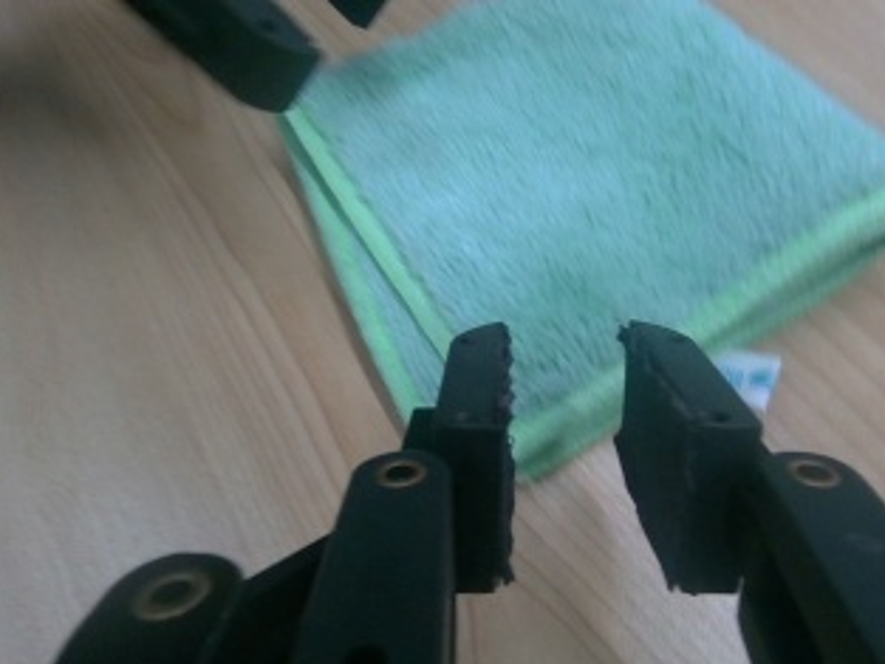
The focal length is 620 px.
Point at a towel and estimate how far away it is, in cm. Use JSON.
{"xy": [578, 165], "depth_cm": 16.1}
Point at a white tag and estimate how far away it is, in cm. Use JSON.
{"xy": [750, 368], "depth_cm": 15.0}
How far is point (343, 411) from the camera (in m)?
0.151
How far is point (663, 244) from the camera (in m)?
0.146
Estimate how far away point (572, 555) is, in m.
0.132
